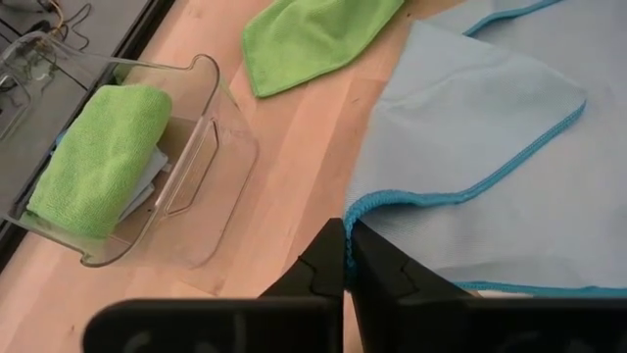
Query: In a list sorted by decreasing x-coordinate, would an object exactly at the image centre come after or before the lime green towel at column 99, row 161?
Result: before
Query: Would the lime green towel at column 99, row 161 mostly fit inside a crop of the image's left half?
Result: yes
